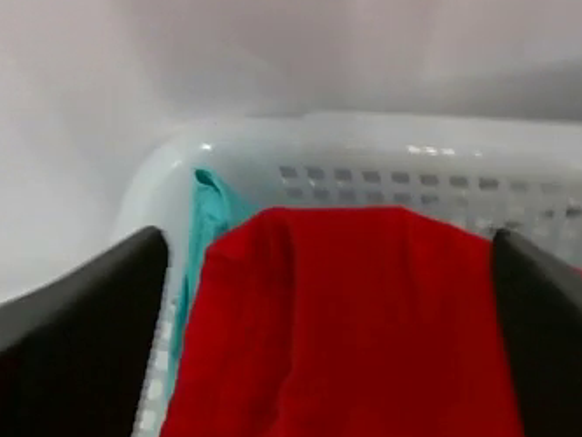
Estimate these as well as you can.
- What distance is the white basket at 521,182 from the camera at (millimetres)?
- 229 mm
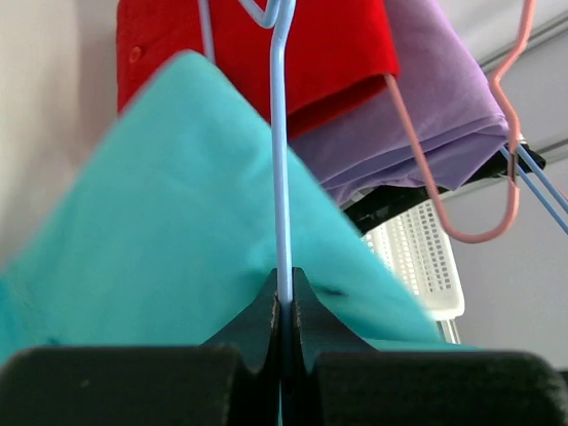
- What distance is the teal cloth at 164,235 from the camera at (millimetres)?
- 219 mm
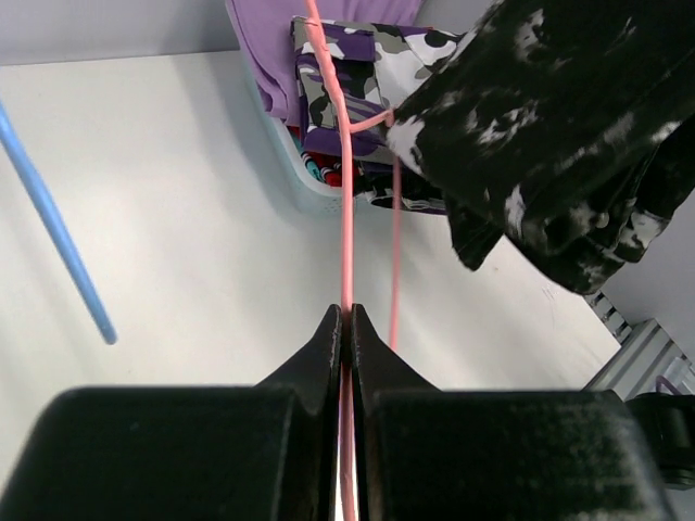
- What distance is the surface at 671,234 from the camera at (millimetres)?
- 659 mm
